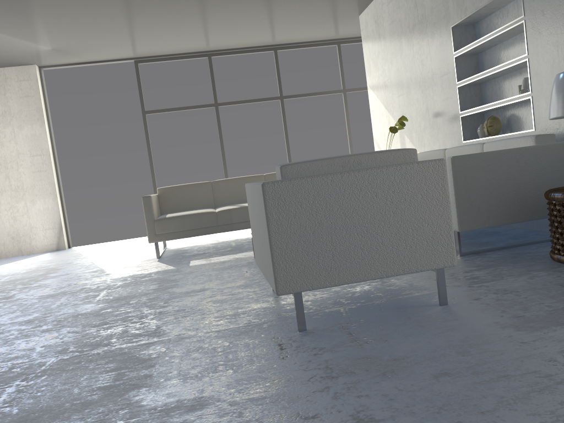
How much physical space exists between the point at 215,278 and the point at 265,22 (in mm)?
3947

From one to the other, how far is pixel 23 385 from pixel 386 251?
4.62 feet

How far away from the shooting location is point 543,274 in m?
2.26

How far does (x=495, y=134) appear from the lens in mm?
3927

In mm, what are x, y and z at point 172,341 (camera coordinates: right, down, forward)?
(-446, 530, 1994)

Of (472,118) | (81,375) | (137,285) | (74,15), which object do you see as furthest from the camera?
(74,15)

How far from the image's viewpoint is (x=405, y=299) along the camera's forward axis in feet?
7.02

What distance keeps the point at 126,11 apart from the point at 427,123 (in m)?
3.28

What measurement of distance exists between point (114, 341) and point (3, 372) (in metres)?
0.42

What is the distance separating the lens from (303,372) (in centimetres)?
151

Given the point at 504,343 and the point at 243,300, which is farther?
the point at 243,300

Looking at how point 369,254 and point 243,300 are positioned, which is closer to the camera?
point 369,254

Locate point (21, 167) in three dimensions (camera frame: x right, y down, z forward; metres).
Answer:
(-3.48, -0.59, 6.53)

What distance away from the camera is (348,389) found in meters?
1.35

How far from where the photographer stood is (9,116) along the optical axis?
21.2 ft

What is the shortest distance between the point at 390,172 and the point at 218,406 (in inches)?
42.2

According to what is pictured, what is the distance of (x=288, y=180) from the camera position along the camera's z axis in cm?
185

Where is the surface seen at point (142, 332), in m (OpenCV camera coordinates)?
(-0.62, 0.54, 2.17)

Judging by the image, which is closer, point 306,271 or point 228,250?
point 306,271

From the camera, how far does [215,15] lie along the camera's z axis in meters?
5.51

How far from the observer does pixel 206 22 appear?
5.71 meters

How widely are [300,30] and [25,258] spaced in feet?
15.2

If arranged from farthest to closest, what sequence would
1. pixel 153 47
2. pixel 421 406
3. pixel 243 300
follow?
1. pixel 153 47
2. pixel 243 300
3. pixel 421 406
